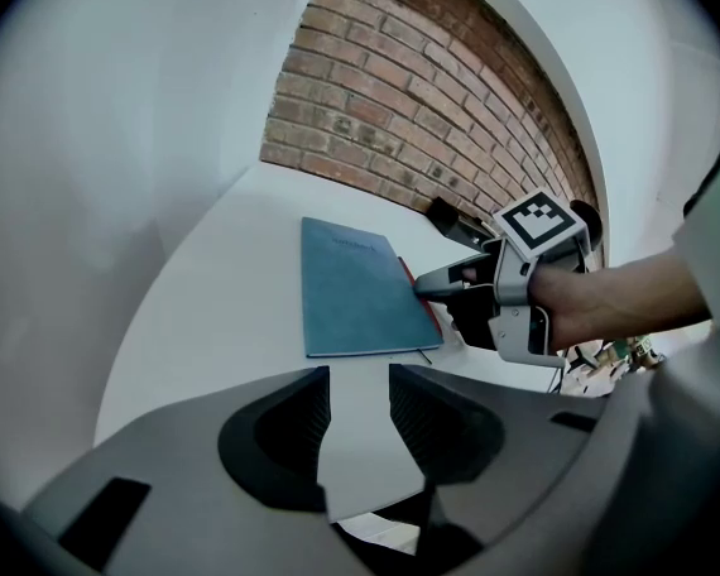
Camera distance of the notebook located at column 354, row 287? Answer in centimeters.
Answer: 21.2 centimeters
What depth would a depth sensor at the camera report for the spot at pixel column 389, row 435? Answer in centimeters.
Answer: 12.7 centimeters
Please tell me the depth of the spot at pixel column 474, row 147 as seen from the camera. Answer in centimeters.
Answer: 46.8 centimeters
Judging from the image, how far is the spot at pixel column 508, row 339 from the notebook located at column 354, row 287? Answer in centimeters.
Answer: 15.9 centimeters
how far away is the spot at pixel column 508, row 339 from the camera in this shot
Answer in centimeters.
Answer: 14.1 centimeters
